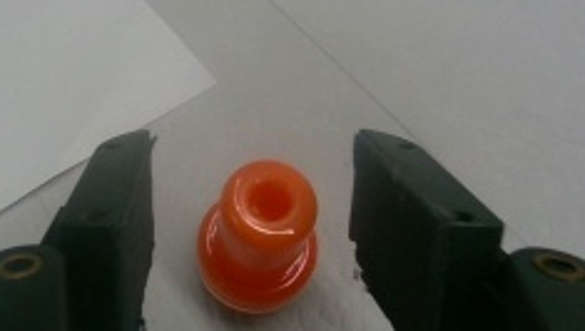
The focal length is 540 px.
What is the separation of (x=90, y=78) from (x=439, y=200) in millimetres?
109

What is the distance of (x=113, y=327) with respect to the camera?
0.231ft

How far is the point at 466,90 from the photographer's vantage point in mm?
165

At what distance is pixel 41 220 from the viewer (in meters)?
0.127

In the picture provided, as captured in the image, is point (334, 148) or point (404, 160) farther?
point (334, 148)

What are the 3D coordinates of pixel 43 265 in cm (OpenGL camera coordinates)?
(-3.1, -1.2, -6.4)

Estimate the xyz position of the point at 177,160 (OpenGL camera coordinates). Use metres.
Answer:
(-0.031, 0.001, -0.141)

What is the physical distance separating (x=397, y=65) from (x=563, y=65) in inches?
1.97

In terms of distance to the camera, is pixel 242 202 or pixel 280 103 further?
pixel 280 103

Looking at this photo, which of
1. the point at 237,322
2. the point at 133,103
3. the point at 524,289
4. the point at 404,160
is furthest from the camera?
the point at 133,103

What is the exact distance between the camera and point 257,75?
0.517 feet

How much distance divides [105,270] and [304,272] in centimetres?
5.7

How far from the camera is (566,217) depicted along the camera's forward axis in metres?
0.150

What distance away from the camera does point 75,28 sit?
156 mm

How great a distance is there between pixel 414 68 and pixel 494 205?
4.5 centimetres

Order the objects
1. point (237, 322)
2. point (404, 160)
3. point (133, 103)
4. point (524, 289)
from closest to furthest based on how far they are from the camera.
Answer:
point (524, 289) → point (404, 160) → point (237, 322) → point (133, 103)

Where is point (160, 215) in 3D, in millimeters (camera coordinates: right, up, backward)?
(-33, -12, -133)

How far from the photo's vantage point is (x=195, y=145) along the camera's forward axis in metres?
0.144

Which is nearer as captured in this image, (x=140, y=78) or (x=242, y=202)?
(x=242, y=202)

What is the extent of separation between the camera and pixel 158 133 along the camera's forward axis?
0.144 m

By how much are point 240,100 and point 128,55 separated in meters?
0.036

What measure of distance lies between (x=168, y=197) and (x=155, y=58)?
0.045 m

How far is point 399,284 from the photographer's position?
3.37 inches
